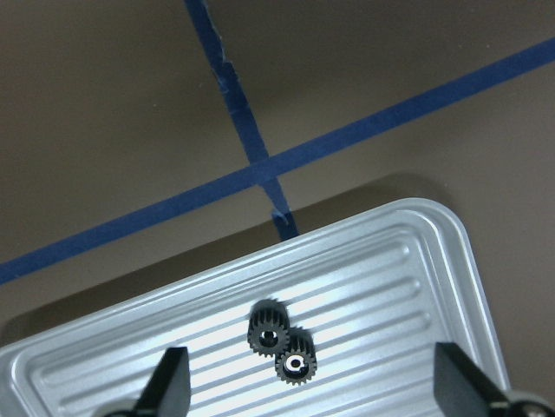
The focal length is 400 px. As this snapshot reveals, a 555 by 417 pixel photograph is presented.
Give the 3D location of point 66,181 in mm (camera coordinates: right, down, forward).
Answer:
(-103, -13, 195)

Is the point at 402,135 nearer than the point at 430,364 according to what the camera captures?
Yes

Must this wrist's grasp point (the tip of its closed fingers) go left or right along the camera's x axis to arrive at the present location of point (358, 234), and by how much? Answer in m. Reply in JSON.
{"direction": "right", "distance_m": 0.028}

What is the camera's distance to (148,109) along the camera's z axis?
188 mm

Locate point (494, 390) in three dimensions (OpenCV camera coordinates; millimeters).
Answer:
(60, 51, 112)

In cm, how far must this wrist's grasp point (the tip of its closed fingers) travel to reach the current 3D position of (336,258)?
5.7

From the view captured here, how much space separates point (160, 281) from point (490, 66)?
0.190m

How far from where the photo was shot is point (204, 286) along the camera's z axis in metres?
0.206

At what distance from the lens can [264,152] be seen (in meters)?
0.193

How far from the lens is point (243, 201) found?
198 millimetres

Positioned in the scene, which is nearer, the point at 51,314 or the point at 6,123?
the point at 6,123

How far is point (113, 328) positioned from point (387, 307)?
0.143 metres

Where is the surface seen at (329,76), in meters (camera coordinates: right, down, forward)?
(0.023, -0.061, 0.186)

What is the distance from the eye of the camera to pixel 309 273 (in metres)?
0.206

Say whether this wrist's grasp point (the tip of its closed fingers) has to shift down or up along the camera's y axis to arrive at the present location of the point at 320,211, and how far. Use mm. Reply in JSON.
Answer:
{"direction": "up", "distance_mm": 56}

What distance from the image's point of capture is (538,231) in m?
0.204

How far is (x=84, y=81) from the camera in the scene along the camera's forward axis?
186 mm

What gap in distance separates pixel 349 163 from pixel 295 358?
10.1cm

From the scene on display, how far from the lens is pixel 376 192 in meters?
0.198

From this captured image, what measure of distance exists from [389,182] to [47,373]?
206mm

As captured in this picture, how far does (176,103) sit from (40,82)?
0.063 m

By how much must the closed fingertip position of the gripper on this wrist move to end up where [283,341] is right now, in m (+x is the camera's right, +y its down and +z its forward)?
(-0.010, 0.007, 0.037)

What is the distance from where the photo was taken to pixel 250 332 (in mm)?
199

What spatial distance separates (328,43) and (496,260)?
13.7 cm

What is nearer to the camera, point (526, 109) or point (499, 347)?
point (526, 109)
